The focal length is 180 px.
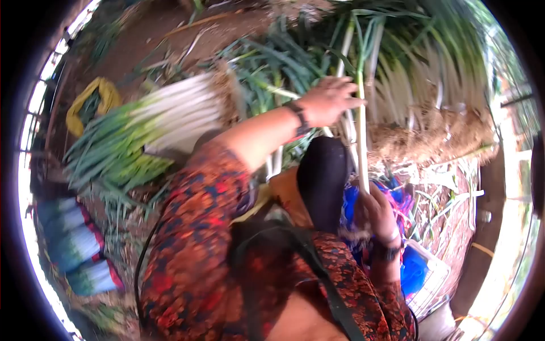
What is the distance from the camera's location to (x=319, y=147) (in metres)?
0.364

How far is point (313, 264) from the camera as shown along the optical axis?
0.214 m

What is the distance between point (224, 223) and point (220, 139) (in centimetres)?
12.2

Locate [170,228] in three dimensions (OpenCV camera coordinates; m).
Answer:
(-0.117, 0.057, 0.155)

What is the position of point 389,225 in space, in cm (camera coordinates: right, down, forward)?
(22.5, 10.3, 29.3)

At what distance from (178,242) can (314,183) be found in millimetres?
290

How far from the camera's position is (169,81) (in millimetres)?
837

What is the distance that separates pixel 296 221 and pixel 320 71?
681 millimetres

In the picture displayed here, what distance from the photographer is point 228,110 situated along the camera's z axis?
48.1 centimetres

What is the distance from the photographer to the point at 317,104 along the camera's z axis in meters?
0.303

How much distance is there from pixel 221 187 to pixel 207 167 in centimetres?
3.2

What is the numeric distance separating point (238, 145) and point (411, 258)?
0.885 m

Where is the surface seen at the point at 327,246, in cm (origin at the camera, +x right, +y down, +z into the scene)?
(8.7, 12.9, 29.1)

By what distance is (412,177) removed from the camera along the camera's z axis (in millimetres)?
722

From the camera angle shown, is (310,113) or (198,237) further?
(310,113)

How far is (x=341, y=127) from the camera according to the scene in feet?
2.528

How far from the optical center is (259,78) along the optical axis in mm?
800

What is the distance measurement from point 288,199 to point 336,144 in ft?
0.590

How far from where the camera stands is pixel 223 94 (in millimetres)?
477
